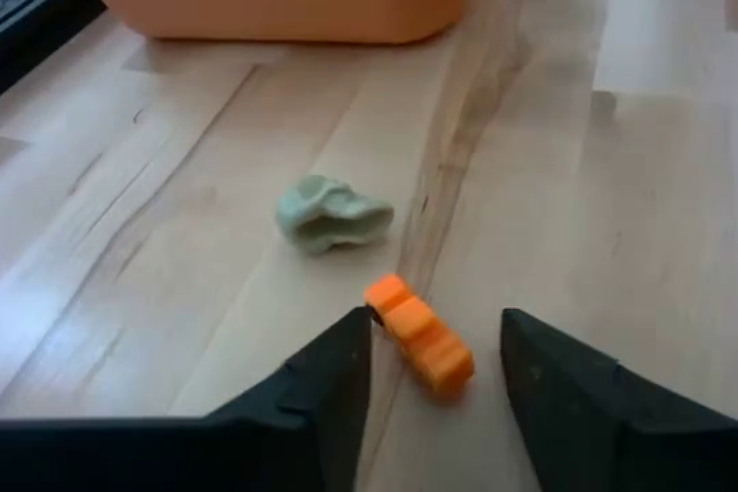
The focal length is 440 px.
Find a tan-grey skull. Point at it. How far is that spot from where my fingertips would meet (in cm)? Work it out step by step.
Where the fingertips would meet: pixel (438, 327), depth ≈ 11.0 cm
Tan-grey skull: pixel (331, 216), depth ≈ 12.5 cm
Forward = object depth − fingertip depth = 12.5 − 11.0 = 1.5 cm
Right of the fingertips ≈ -2.9 cm
Down from the fingertips ≈ -2.9 cm
Distance = √(forward² + right² + down²) = √(1.5² + (-2.9)² + (-2.9)²) = 4.4 cm
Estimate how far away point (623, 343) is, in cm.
10.7
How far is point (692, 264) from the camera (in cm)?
11.6
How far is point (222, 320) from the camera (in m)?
0.127
